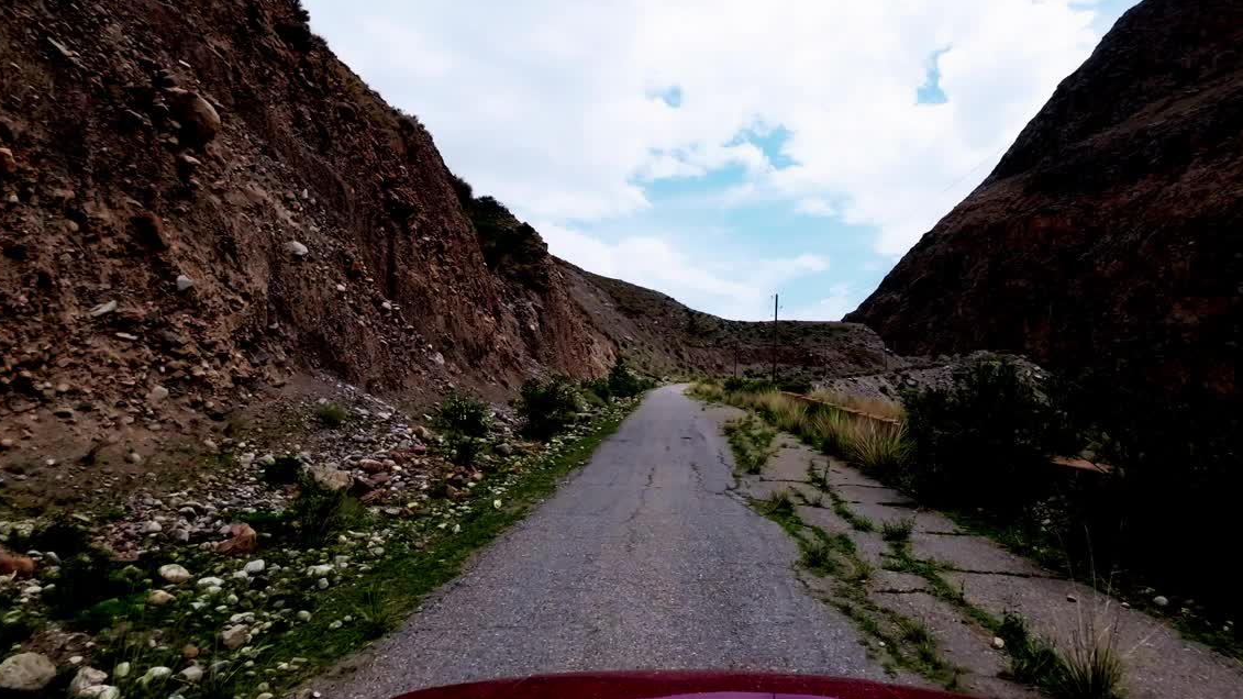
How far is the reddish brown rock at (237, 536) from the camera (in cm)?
460.2
